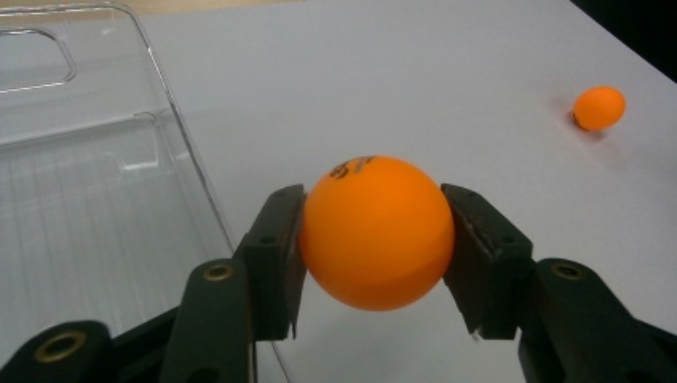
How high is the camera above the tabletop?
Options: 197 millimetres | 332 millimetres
197 millimetres

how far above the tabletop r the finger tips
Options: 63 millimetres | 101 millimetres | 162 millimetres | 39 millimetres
101 millimetres

